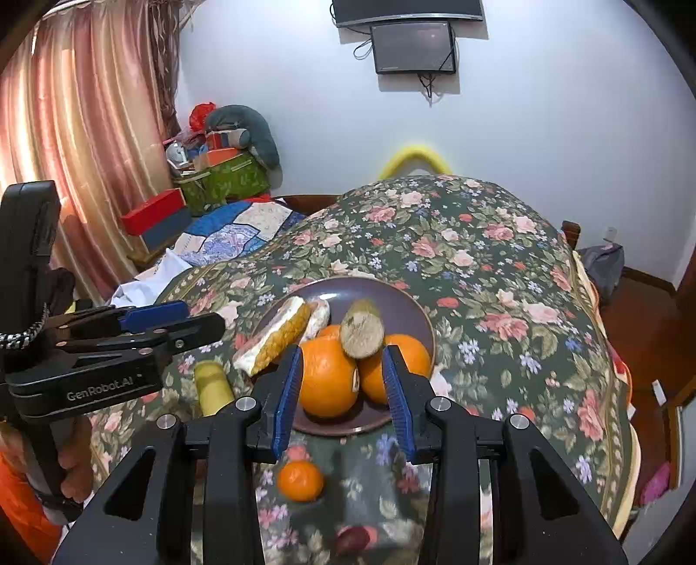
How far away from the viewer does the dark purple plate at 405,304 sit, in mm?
Maybe 295 millimetres.
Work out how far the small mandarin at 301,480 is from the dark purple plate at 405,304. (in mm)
Somewhere around 210 millimetres.
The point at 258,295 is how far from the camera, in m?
Around 0.365 metres.
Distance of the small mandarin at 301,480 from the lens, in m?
The small mandarin at 301,480 sits about 0.155 metres away.
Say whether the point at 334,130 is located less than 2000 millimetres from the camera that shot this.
yes
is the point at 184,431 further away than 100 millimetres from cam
no
